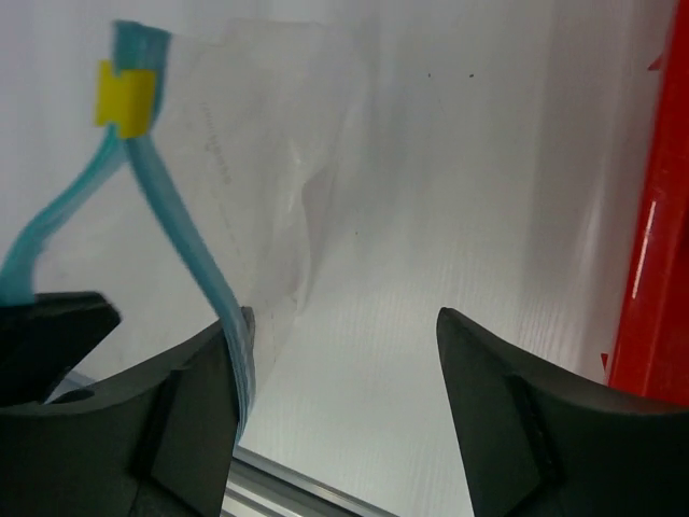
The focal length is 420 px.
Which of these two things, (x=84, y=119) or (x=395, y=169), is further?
(x=84, y=119)

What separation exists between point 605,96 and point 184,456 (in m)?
0.241

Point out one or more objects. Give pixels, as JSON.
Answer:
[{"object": "zipper", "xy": [183, 237]}]

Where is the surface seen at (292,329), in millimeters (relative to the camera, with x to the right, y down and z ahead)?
(-44, 51, 327)

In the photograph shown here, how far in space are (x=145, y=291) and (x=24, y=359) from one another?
252mm

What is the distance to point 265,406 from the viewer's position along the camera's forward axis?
358 millimetres

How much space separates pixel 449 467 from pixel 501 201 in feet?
0.618

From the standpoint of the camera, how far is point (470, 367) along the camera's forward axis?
112 millimetres

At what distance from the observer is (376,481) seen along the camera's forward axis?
0.326m

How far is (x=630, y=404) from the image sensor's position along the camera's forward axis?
66 mm

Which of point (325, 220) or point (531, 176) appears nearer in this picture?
point (531, 176)

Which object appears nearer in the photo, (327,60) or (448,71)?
(448,71)

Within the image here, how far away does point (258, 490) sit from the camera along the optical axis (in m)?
0.386

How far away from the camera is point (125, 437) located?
6.6cm

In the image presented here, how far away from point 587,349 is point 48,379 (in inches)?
10.42

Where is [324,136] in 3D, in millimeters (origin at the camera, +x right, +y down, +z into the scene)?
(-16, -84, 280)

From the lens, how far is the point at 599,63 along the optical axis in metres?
0.210

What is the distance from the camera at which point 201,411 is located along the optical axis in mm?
99
